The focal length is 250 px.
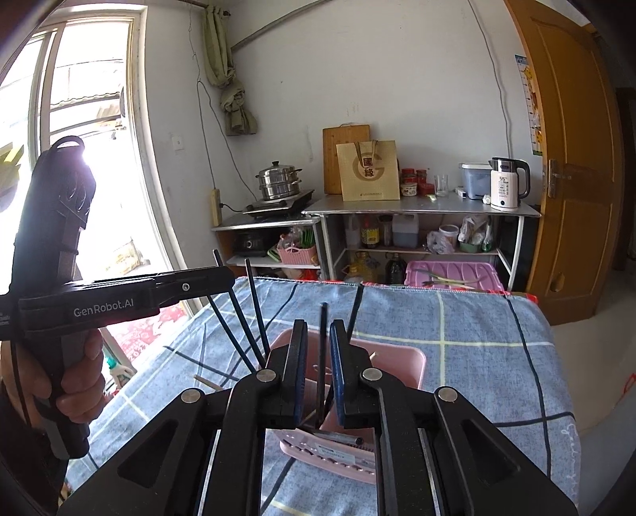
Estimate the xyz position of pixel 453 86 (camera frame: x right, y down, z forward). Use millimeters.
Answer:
(800, -1054, 964)

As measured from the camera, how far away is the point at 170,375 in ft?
1.22

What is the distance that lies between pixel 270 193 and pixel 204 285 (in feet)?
4.31

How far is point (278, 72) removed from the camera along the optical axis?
4.192 feet

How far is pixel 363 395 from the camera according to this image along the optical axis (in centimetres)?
7.1

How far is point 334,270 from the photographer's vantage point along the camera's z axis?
1364mm

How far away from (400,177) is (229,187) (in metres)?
1.10

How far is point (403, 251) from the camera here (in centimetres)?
140.8

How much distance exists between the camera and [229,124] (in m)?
1.43

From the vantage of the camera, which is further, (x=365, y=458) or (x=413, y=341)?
(x=413, y=341)

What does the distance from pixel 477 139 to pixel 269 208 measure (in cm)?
129.6

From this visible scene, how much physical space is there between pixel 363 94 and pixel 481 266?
4.073 ft

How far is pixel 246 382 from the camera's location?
0.235 ft

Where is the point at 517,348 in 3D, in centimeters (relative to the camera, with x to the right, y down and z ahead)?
(33.7, 13.7, 28.9)

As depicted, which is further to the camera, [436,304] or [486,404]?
[436,304]

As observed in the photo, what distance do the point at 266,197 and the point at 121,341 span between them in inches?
66.49

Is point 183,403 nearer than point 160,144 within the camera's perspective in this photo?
Yes

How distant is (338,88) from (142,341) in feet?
7.46

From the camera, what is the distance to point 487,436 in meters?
0.04

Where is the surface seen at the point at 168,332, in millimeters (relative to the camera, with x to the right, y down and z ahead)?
(-1113, 492, 1557)

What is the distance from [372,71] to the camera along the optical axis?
110.4 cm

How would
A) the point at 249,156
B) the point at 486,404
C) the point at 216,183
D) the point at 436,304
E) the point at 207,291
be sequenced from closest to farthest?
the point at 207,291 → the point at 486,404 → the point at 436,304 → the point at 216,183 → the point at 249,156

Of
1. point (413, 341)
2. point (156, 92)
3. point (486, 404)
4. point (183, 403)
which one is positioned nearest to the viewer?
point (183, 403)
